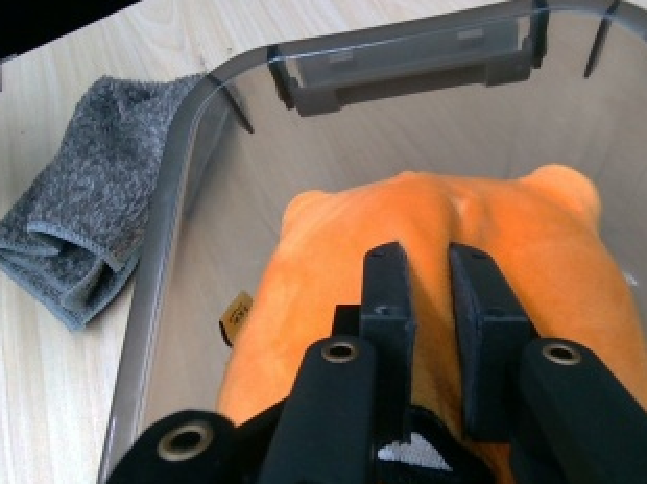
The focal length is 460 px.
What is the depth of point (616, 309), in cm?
9.4
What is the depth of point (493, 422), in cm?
7.5
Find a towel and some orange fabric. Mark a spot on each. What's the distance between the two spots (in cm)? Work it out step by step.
Towel: at (82, 197), depth ≈ 24.3 cm
Orange fabric: at (524, 220), depth ≈ 10.9 cm
Difference in the image plane ≈ 19.6 cm
Depth difference = 24.3 − 10.9 = 13.4 cm
Distance = √(difference in the image plane² + depth difference²) = √(19.6² + 13.4²) = 23.7 cm
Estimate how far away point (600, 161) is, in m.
0.178
